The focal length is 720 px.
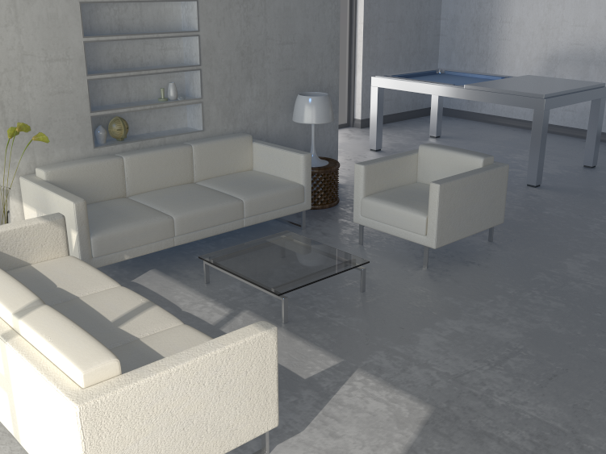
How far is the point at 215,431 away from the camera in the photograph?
8.47 feet

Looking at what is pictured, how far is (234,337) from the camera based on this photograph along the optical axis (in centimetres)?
258

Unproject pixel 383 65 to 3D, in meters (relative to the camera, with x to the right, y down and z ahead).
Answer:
(1.05, -2.09, 9.26)

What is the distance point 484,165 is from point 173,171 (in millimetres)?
2234

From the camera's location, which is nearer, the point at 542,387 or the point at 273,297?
the point at 542,387

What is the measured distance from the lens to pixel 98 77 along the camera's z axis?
16.2 feet

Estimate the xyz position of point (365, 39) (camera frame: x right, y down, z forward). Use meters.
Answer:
(0.79, -2.35, 8.93)

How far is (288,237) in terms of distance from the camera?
4772mm

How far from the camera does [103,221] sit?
14.7 ft

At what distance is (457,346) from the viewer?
3739 millimetres

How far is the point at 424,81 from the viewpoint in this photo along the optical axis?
7342mm

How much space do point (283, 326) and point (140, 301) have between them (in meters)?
0.90

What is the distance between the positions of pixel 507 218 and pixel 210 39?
273 centimetres

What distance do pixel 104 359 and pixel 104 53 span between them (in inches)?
134

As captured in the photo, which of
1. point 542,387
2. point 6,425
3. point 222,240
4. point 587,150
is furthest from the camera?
point 587,150

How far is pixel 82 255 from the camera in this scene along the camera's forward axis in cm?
427

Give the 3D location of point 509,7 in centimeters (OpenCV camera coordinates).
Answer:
(261, -277, 901)

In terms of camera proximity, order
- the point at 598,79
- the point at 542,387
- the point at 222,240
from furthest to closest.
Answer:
the point at 598,79
the point at 222,240
the point at 542,387

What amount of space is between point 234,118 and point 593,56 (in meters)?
4.83

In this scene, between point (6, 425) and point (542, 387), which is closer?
point (6, 425)

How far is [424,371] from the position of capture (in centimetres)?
350

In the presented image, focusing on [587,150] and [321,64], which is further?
[587,150]

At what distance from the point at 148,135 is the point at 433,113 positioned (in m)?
4.22
